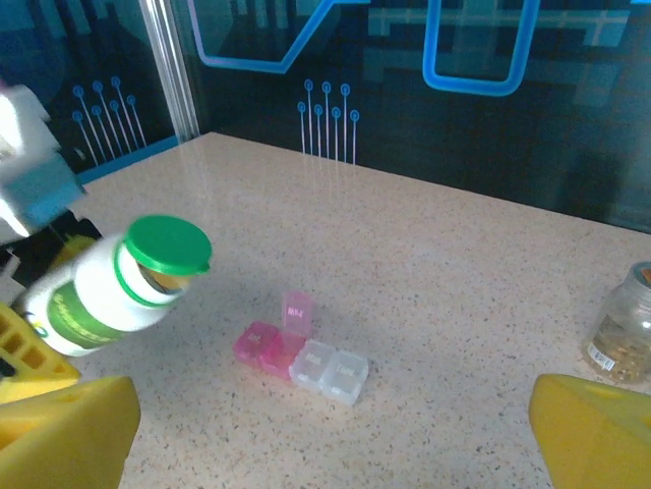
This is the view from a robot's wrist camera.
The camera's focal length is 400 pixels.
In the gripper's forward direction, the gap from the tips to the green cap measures 9.9 centimetres.
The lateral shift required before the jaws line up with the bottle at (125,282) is 9.4 centimetres to the left.
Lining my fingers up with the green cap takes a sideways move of 7.6 centimetres to the left.
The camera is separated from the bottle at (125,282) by 18.0 centimetres.
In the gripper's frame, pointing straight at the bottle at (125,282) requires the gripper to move down.
